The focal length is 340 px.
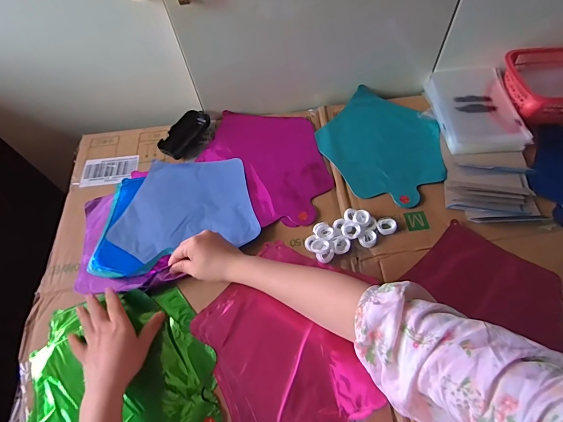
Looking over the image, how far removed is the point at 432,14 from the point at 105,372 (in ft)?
2.510

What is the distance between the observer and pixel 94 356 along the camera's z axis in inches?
16.97

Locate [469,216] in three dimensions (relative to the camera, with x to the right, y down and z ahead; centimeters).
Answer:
(30.5, 0.8, 54.7)

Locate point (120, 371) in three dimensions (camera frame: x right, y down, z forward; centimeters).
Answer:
(-19.0, 19.0, 41.3)

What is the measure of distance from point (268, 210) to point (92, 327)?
0.300 meters

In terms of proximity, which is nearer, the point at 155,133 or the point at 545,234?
the point at 545,234

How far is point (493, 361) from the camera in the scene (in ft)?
0.876

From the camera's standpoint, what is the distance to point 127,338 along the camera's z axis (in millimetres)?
442

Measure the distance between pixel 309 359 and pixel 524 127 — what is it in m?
0.562

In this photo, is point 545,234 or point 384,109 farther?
point 384,109

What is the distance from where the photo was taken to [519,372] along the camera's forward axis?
25.7 cm

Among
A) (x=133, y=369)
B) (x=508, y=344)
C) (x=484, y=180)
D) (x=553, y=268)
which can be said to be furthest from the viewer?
(x=484, y=180)

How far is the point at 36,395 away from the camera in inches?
18.35

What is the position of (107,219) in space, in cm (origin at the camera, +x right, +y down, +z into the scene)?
(-29.4, 1.4, 59.1)

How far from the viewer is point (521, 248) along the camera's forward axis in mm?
522

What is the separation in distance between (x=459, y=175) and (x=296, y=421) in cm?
46.6

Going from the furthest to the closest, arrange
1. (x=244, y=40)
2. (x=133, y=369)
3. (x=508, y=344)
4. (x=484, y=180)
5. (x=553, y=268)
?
(x=244, y=40)
(x=484, y=180)
(x=553, y=268)
(x=133, y=369)
(x=508, y=344)

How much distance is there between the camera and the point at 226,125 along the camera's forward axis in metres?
0.688

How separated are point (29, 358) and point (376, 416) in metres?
0.478

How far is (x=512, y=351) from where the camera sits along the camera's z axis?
27.1cm

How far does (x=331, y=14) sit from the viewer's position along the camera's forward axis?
718 mm

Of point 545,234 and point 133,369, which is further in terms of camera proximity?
point 545,234

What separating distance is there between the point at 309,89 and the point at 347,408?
0.570m
